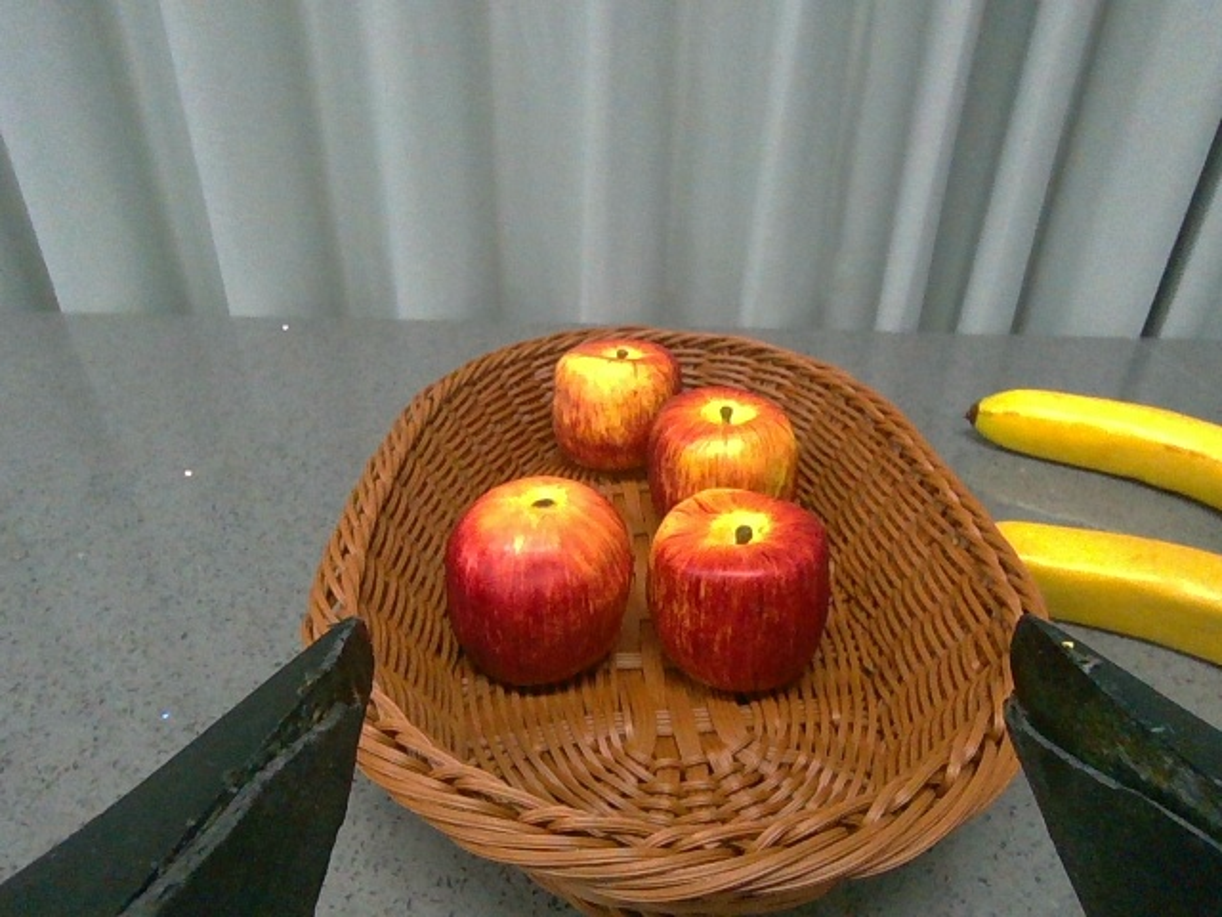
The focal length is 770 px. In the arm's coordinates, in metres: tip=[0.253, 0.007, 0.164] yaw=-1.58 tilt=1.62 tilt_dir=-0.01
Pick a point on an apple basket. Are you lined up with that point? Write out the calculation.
Apple basket: at (669, 841)
Going straight down, the gripper lands: below the picture
Gap right in the picture ≈ 0.007 m
Gap up in the picture ≈ 0.030 m
Picture right, in the arm's axes = (cos(yaw), sin(yaw)) = (cos(-1.58), sin(-1.58)) = (-0.009, -1.000)
Picture up, in the arm's axes = (-sin(yaw), cos(yaw)) = (1.000, -0.009)
Move = gap right · picture right + gap up · picture up = 0.007 · (-0.009, -1.000) + 0.030 · (1.000, -0.009) = (0.030, -0.007) m
New position = tip + move = (0.253, 0.007) + (0.030, -0.007) = (0.283, 0.000) m
Length of the move = √(0.030² + (-0.007)²) = 0.031 m
Lined up (within 0.02 m)? 0.031 ≥ 0.02, so no
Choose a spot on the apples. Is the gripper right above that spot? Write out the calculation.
Apples: at (736, 583)
Going straight down, the gripper lands: below the picture
Gap right in the picture ≈ 0.034 m
Gap up in the picture ≈ 0.121 m
Picture right, in the arm's axes = (cos(yaw), sin(yaw)) = (cos(-1.58), sin(-1.58)) = (-0.009, -1.000)
Picture up, in the arm's axes = (-sin(yaw), cos(yaw)) = (1.000, -0.009)
Move = gap right · picture right + gap up · picture up = 0.034 · (-0.009, -1.000) + 0.121 · (1.000, -0.009) = (0.121, -0.035) m
New position = tip + move = (0.253, 0.007) + (0.121, -0.035) = (0.374, -0.028) m
Length of the move = √(0.121² + (-0.035)²) = 0.126 m
Lined up (within 0.02 m)? 0.126 ≥ 0.02, so no
